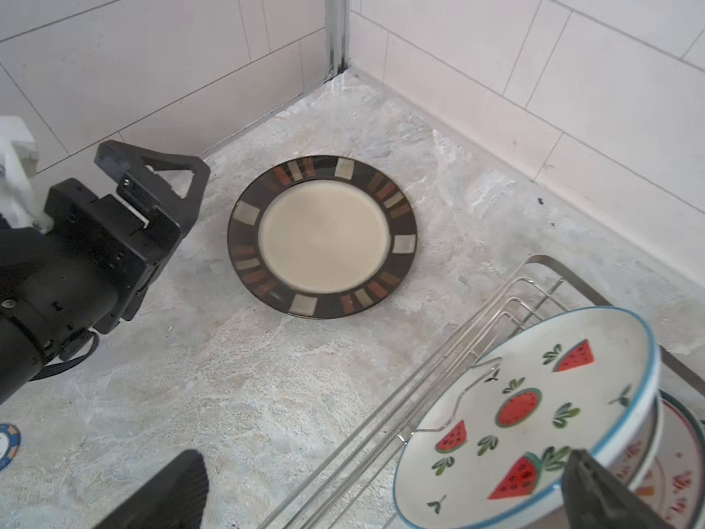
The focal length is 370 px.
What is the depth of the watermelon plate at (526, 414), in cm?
22.3
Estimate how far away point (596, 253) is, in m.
0.482
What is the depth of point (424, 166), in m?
0.533
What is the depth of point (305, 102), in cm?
58.8
